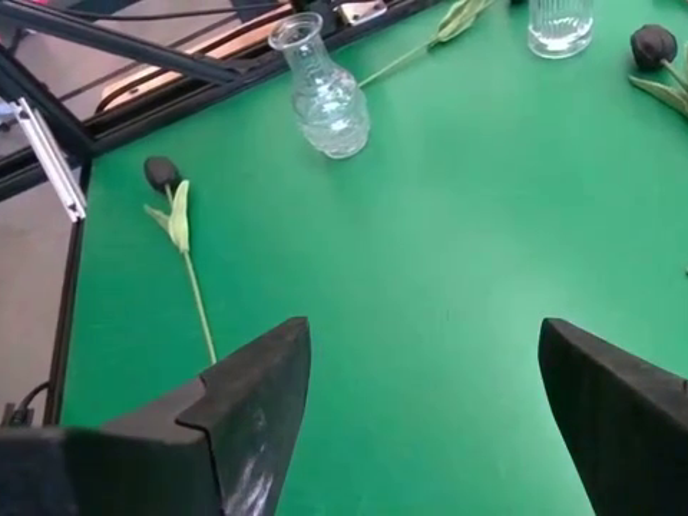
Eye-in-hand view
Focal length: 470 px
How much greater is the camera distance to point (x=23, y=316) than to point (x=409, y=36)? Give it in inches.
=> 52 in
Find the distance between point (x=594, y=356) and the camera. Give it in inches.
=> 3 in
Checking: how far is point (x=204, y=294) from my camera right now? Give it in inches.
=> 18 in
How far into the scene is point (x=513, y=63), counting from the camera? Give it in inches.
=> 19 in
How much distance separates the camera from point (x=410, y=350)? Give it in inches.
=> 14 in
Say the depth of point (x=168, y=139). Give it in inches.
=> 25 in
